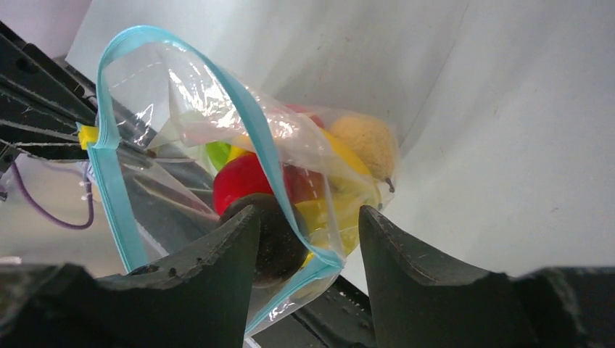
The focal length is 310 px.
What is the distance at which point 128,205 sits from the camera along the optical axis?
0.579ft

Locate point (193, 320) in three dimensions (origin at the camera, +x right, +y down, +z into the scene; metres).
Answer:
(-0.024, 0.030, 0.063)

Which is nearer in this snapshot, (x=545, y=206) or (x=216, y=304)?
(x=216, y=304)

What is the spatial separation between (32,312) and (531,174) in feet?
1.128

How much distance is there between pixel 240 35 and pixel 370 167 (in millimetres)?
273

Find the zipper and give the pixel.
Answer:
[257,130]

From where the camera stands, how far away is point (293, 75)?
1.312 feet

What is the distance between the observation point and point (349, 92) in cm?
36.6

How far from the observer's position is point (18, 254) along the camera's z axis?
23.99 inches

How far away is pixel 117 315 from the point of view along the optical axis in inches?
1.71

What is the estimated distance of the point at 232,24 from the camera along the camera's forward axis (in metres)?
0.449

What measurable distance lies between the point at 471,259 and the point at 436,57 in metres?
0.210

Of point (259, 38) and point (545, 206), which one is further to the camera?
point (259, 38)

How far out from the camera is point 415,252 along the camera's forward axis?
88mm

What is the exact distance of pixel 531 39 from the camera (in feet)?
0.967

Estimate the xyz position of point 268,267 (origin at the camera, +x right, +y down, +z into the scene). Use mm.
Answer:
(-25, 56, 189)

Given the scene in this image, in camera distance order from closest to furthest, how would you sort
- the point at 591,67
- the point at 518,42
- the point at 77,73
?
1. the point at 591,67
2. the point at 518,42
3. the point at 77,73
